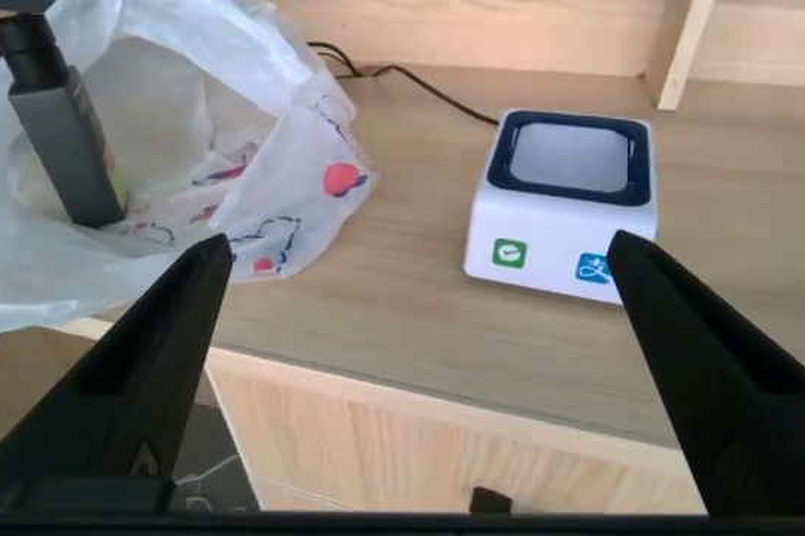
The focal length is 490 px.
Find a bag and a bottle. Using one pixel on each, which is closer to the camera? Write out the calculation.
Bag: pixel (225, 109), depth ≈ 48.3 cm
Bottle: pixel (49, 99), depth ≈ 31.1 cm
Compare the depths: 31.1 < 48.3
Answer: bottle
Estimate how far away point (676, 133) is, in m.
0.468
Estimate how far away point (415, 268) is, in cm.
31.6
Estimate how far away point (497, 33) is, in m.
0.599
